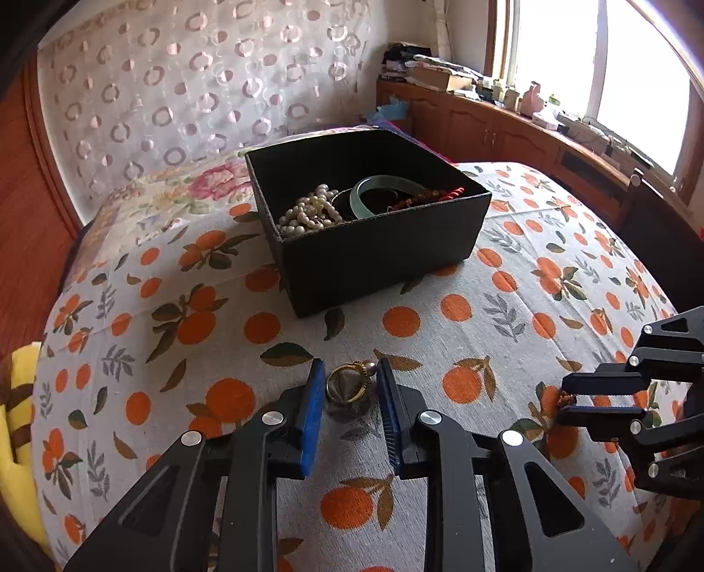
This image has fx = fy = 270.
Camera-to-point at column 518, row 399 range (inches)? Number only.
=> 4.7
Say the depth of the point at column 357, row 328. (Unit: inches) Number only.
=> 5.8
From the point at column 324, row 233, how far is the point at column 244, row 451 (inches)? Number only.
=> 3.4
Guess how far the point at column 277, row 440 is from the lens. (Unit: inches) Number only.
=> 2.8
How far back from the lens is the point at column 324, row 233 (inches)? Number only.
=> 4.4
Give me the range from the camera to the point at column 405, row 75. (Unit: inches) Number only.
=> 56.7
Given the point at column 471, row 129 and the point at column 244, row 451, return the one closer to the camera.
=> point at column 244, row 451
